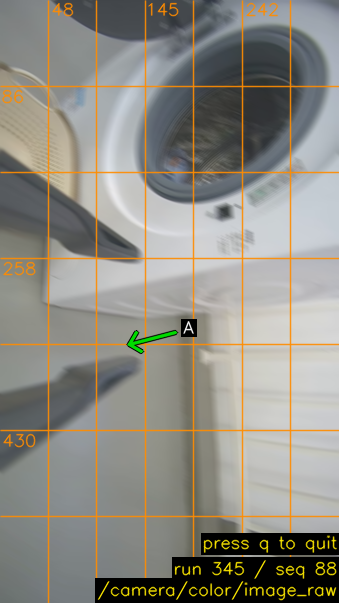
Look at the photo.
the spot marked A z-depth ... 807 mm.
